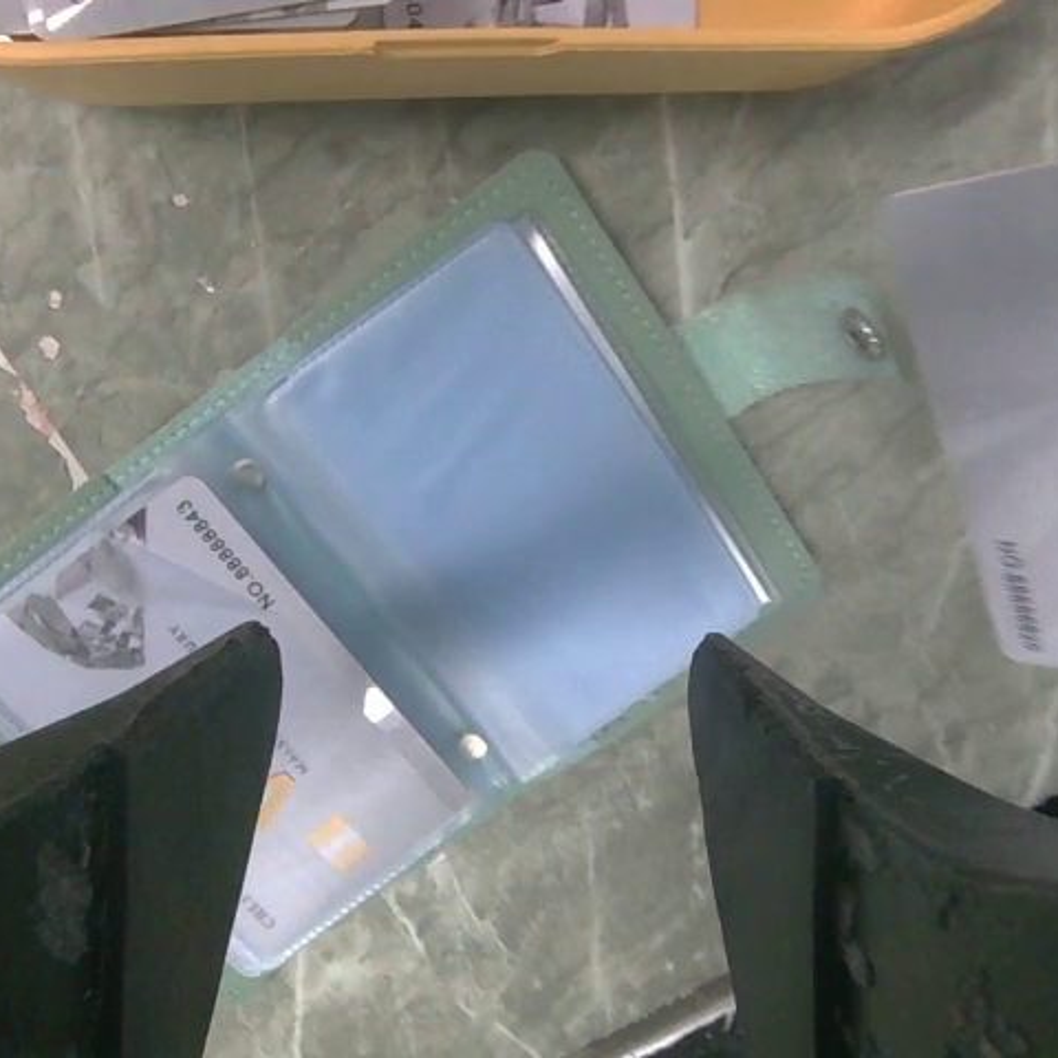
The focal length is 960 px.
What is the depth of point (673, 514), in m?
0.186
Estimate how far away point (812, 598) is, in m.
0.202
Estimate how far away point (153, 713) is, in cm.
10.4
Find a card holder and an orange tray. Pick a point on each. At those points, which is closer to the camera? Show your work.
Card holder: at (457, 494), depth ≈ 17.8 cm
Orange tray: at (768, 45), depth ≈ 13.1 cm
Comparison: 13.1 < 17.8
Closer to the camera: orange tray
